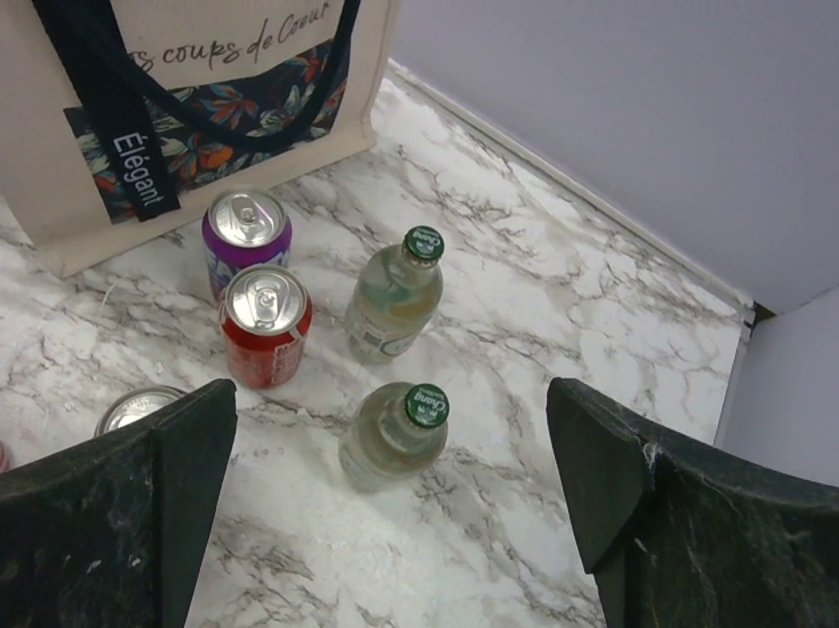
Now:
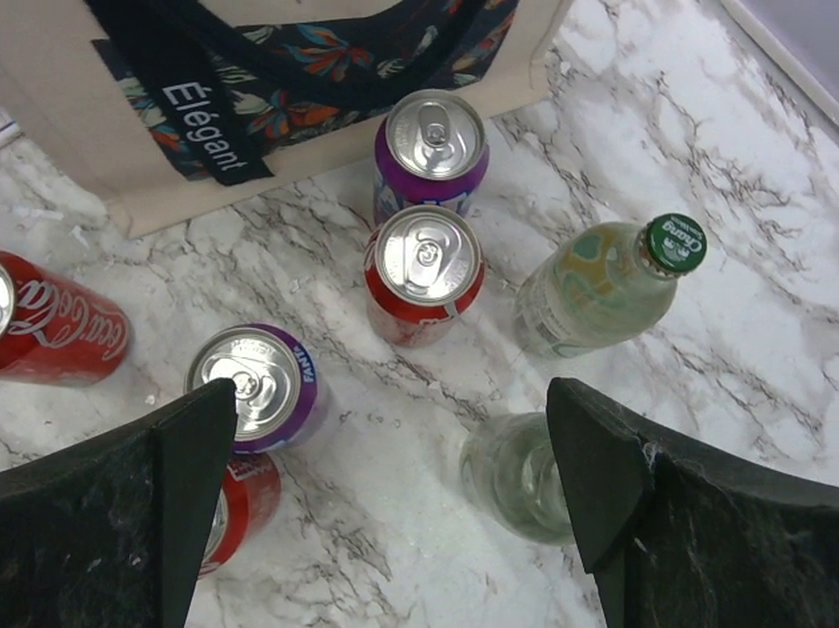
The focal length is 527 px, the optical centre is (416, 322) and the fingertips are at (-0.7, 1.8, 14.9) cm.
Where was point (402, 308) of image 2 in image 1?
[258, 342]
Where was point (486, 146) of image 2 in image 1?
[287, 217]
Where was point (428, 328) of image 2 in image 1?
[283, 356]
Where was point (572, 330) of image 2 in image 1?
[387, 326]
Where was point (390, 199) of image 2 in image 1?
[225, 271]
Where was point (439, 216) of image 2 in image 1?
[267, 271]
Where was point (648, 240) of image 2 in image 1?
[408, 246]
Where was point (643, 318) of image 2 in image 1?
[427, 301]
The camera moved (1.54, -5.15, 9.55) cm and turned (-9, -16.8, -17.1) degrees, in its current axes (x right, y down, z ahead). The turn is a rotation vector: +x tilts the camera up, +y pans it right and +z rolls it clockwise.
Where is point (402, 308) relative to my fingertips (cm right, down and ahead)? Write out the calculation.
Same point in image 1: (258, 342)
Lens distortion: small
Without the rotation = (258, 342) rotated by (9, 16.8, 17.1) degrees = (428, 237)
Disparity in y = 237 − 308 = -71 px
Pixels from centre = 237 − 322 = -85 px
Depth = (focal length × move down − pixels from centre × move ahead) ÷ disparity = (527 × (-5.15) − (-85) × 9.55) ÷ (-71) = (-2714.05 − (-811.75)) ÷ (-71) = -1902.3 ÷ (-71) = 26.8 cm
Right of the camera = (x − centre x) × depth ÷ focal length = (402 − 416) × 26.8 ÷ 527 = -0.7 cm
Down from the camera = (y − centre y) × depth ÷ focal length = (308 − 322) × 26.8 ÷ 527 = -0.7 cm
From the fingertips = (right, down, depth) − fingertips = (-0.7, -0.7, 26.8) − (-0.7, 1.8, 14.9) = (0.0, -2.5, 11.9) cm
Would the fingertips close on that exact spot? no
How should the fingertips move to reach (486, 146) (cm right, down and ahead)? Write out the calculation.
Same point in image 1: (287, 217)
Lens distortion: small
Without the rotation = (287, 217) rotated by (9, 16.8, 17.1) degrees = (490, 119)
Disparity in y = 119 − 146 = -27 px
Pixels from centre = 119 − 322 = -203 px
Depth = (focal length × move down − pixels from centre × move ahead) ÷ disparity = (527 × (-5.15) − (-203) × 9.55) ÷ (-27) = (-2714.05 − (-1938.65)) ÷ (-27) = -775.4 ÷ (-27) = 28.7 cm
Right of the camera = (x − centre x) × depth ÷ focal length = (486 − 416) × 28.7 ÷ 527 = 3.8 cm
Down from the camera = (y − centre y) × depth ÷ focal length = (146 − 322) × 28.7 ÷ 527 = -9.6 cm
From the fingertips = (right, down, depth) − fingertips = (3.8, -9.6, 28.7) − (-0.7, 1.8, 14.9) = (4.5, -11.4, 13.8) cm
Would the fingertips close on that exact spot? no
